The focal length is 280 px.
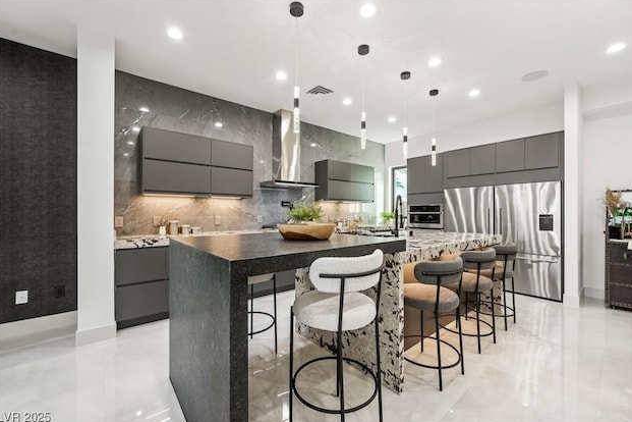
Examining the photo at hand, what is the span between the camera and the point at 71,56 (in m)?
3.13

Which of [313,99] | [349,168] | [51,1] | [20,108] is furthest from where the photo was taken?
[349,168]

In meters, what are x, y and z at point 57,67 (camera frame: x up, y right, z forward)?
(1.53, -2.77, 3.07)

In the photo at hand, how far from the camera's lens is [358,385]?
78.1 inches

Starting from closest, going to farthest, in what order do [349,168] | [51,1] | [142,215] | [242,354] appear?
[242,354] → [51,1] → [142,215] → [349,168]

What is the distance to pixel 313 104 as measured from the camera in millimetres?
4534

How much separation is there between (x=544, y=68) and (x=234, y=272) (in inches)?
166

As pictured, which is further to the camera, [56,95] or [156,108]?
[156,108]

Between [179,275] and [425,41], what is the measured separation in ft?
9.94

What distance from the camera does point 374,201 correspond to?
655 cm

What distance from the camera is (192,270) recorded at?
149 centimetres

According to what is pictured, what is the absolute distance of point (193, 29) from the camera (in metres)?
2.68

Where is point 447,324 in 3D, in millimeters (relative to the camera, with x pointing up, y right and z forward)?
(-1158, 1340, 2874)

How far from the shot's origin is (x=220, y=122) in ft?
14.2

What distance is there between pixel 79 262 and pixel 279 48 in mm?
2850

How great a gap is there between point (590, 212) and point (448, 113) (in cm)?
255

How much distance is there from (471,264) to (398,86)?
2.62m

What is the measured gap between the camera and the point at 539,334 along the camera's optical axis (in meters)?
2.79

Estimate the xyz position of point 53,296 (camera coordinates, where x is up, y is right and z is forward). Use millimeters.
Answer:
(-892, -2751, 2993)

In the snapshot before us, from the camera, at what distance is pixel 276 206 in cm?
497

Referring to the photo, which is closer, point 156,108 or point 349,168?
point 156,108

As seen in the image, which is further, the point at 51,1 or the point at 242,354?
the point at 51,1

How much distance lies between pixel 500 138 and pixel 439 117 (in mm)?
1092
